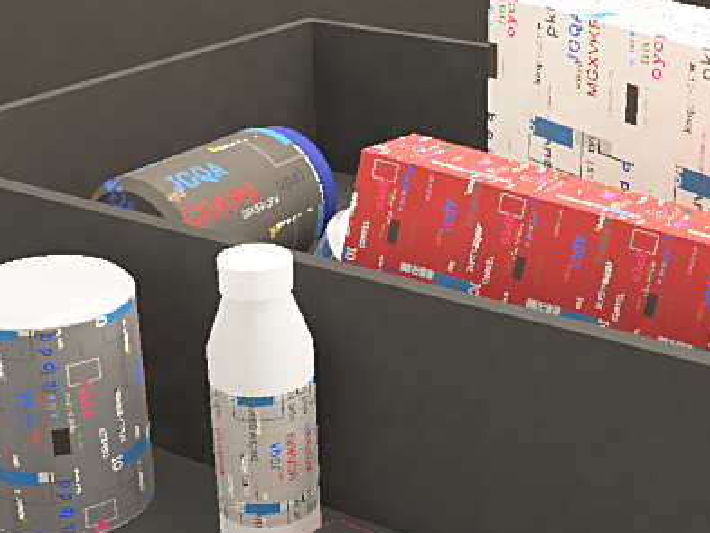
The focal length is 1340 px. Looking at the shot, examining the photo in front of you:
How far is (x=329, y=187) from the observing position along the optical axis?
86.6cm

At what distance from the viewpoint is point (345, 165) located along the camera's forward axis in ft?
3.463

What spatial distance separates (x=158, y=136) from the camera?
92.0 centimetres

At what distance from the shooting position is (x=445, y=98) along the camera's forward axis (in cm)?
98.0

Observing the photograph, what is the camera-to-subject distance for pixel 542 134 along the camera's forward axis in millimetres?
746

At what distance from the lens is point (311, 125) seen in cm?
105.7

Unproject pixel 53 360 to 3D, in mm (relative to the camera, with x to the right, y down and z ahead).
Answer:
(-123, 39, 564)

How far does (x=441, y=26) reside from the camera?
122.2 centimetres

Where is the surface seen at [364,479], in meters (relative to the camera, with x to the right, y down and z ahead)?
(0.004, 0.095, 0.600)

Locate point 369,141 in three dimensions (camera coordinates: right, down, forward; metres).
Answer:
(0.011, -0.096, 1.034)

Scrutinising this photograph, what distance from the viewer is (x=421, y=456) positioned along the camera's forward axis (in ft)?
1.885

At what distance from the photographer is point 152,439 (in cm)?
67.7
